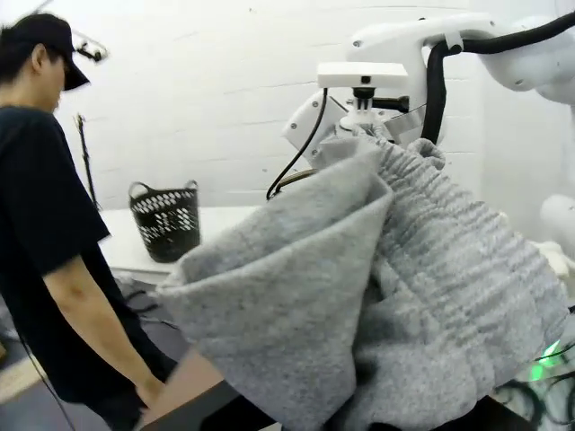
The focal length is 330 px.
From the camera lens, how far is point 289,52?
1.494 metres

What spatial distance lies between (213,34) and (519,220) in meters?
1.994

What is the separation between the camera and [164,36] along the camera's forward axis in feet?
5.059

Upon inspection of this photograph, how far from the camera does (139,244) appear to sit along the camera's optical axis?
43.43 inches

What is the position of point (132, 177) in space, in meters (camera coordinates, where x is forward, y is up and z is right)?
(1.892, 0.268, -0.988)

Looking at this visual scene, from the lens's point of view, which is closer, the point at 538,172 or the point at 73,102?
the point at 538,172

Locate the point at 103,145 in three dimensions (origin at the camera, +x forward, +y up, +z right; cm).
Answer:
(185.2, 48.8, -120.6)

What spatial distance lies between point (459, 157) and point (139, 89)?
183.2 centimetres

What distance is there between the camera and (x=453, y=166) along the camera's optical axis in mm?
1526

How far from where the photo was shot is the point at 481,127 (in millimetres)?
1408

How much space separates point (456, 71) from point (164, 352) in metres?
2.156

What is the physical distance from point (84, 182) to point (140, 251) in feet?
4.466

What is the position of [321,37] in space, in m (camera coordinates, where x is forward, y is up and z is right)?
(1.440, 0.910, 0.166)

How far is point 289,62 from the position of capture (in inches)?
59.52

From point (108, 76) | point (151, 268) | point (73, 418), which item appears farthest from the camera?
point (108, 76)

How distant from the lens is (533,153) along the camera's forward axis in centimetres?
136.6

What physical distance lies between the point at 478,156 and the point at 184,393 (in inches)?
65.07

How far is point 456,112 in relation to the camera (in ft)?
4.648

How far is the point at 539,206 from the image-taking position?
1.464 metres

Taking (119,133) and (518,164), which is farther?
(119,133)

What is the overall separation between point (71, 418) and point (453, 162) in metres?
2.466

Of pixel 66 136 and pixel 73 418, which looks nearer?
pixel 73 418

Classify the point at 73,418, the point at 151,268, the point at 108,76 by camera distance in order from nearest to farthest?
the point at 151,268
the point at 73,418
the point at 108,76
